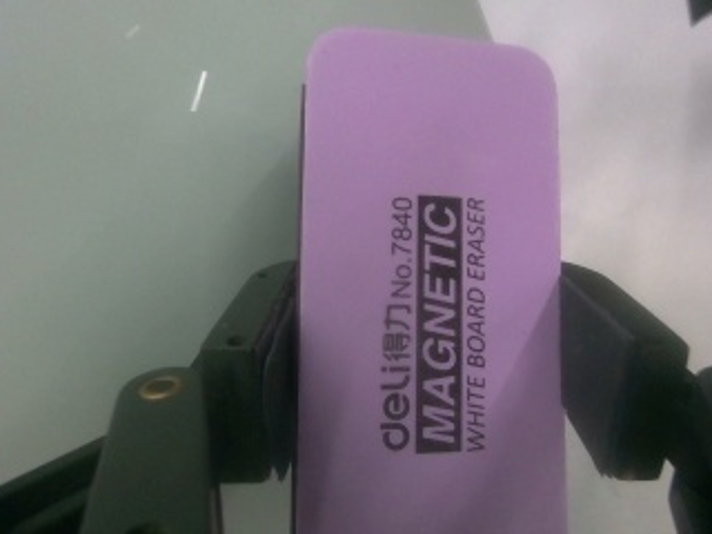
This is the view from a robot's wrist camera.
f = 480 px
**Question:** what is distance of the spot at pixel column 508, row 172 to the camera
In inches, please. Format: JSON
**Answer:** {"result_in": 3.2}

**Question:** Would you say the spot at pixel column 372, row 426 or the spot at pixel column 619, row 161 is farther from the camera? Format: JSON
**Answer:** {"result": "spot at pixel column 619, row 161"}

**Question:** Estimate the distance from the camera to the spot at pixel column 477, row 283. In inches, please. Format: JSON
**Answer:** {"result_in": 3.1}

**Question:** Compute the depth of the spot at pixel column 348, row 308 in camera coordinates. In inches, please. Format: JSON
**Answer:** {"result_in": 3.0}

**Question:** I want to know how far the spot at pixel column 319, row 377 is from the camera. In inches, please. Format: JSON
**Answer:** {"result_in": 2.9}

